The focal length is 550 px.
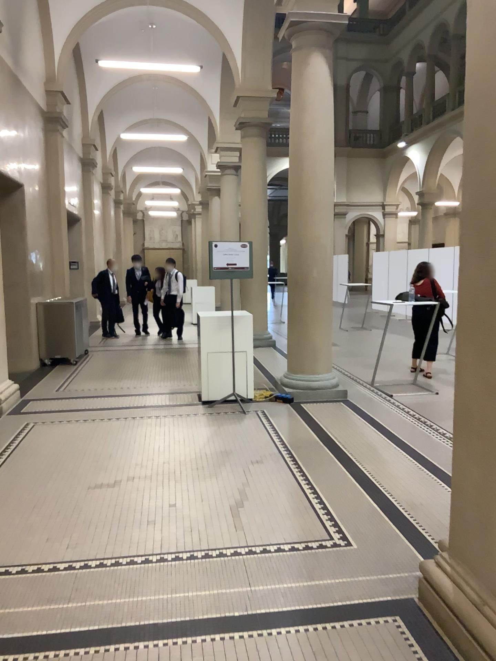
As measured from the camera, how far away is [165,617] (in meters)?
2.44

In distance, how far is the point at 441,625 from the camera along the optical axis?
91.0 inches

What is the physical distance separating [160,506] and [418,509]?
1637 millimetres

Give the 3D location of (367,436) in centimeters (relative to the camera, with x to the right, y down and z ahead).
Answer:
(106, 100, 486)

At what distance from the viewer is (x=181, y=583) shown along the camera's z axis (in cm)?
268

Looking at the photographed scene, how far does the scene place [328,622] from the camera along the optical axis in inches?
94.7

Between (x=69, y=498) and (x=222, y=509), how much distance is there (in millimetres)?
1031

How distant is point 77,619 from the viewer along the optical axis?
7.93 feet

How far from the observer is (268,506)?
3523 millimetres

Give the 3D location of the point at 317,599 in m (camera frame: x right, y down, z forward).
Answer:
(0.33, 1.28, 2.55)

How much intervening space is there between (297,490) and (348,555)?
0.87 metres

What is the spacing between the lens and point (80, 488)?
3.81m

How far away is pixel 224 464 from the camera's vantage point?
14.0 feet

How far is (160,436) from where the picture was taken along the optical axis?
495cm

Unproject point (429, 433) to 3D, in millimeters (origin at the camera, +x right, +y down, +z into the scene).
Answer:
(1612, 980, 4871)
